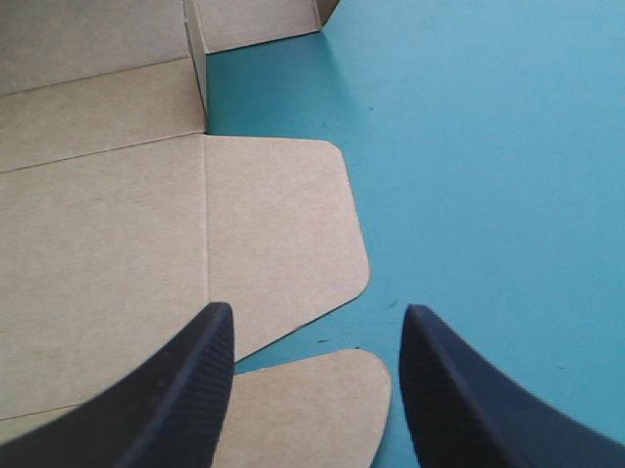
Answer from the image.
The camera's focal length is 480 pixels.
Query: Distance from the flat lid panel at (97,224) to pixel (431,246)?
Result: I'd say 22.0 cm.
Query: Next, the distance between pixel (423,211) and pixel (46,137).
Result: Around 29.9 cm.
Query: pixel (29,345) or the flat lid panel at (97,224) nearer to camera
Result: Pixel (29,345) is in front.
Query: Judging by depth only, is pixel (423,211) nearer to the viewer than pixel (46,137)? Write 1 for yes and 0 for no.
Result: 1
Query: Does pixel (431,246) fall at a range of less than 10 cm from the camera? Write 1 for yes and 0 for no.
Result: 0
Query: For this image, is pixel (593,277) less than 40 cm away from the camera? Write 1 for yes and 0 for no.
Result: 1
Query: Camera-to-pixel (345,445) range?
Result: About 23.0 cm.
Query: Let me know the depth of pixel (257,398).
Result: Pixel (257,398) sits about 24.6 cm away.
